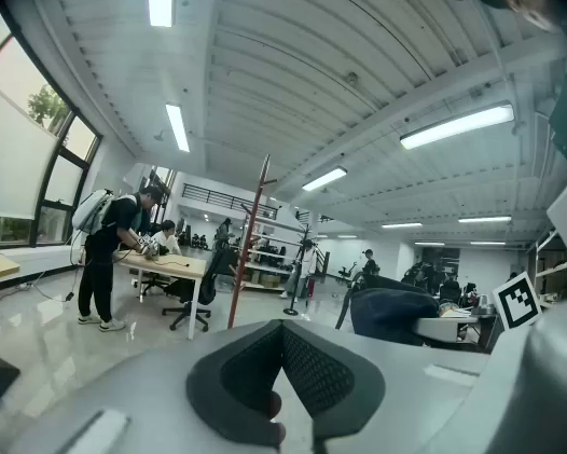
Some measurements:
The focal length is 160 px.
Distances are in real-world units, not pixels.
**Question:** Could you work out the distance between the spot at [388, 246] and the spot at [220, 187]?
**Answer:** 641.6 centimetres.

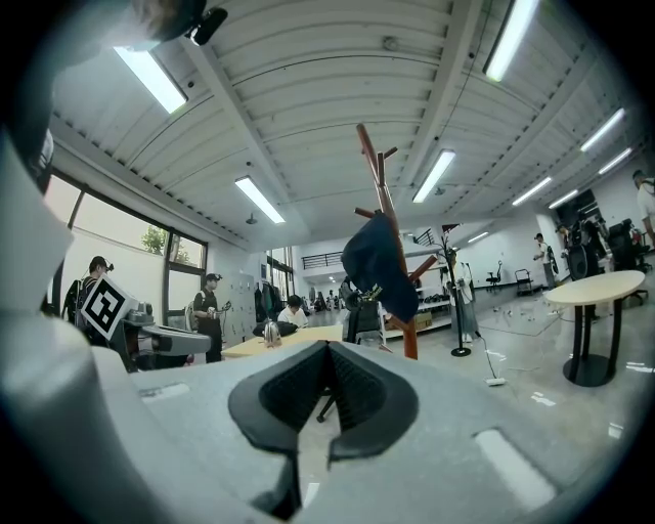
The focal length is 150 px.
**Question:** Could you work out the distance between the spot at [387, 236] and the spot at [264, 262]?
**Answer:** 494.8 centimetres.

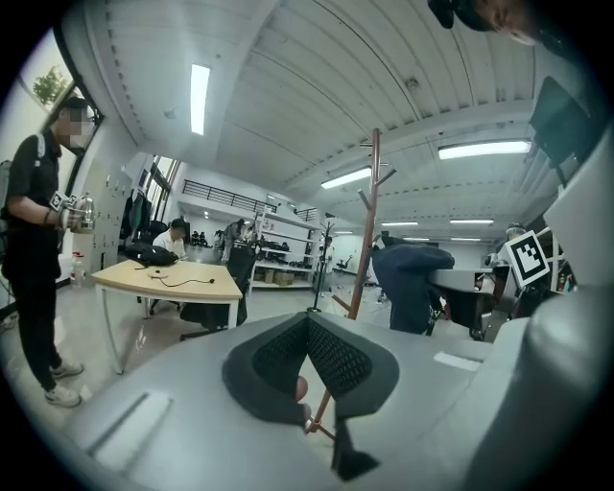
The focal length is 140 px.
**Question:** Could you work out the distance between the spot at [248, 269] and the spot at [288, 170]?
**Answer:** 270.8 centimetres.

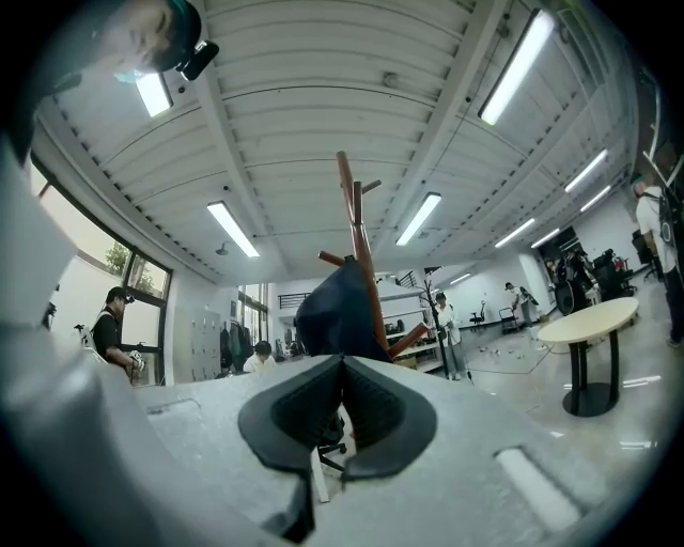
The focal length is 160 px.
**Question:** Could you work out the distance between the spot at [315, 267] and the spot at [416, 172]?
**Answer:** 293.8 centimetres.

